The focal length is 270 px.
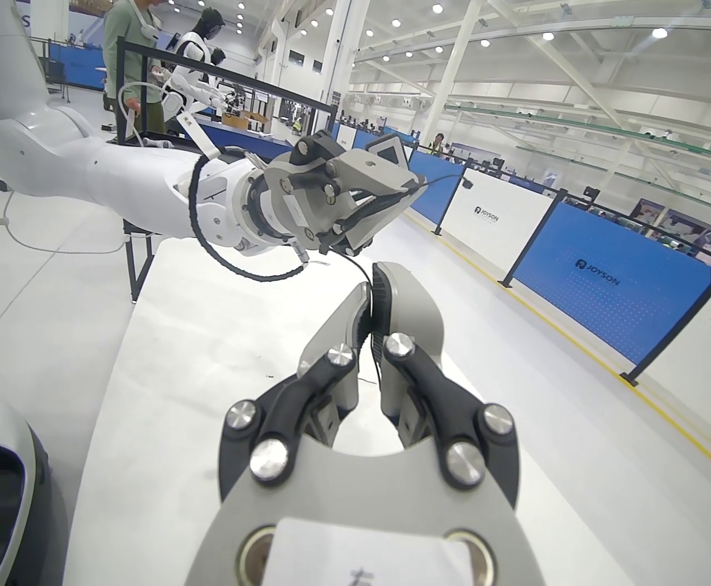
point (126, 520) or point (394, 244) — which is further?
point (394, 244)

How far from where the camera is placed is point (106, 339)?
3.698ft

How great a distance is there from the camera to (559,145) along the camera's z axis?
4642 millimetres

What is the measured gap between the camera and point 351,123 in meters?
6.310

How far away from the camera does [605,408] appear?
1.851m

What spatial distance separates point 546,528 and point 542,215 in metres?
3.415

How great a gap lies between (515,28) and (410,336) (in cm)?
623.5

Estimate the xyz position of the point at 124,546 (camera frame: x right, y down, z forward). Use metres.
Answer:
(-0.221, 0.241, 0.209)

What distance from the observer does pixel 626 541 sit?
105.1 centimetres

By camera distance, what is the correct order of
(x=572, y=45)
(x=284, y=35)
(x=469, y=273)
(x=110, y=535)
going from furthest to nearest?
(x=284, y=35) > (x=572, y=45) > (x=469, y=273) > (x=110, y=535)

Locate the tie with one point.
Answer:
(355, 262)

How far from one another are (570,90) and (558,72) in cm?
38.3

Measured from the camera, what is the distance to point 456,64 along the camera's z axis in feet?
14.344

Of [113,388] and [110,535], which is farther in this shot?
[113,388]

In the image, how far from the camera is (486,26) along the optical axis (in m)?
4.334

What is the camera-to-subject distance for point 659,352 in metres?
2.039

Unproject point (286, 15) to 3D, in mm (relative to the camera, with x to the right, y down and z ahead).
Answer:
(-1715, -5969, 5437)

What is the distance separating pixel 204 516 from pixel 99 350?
1.287 m
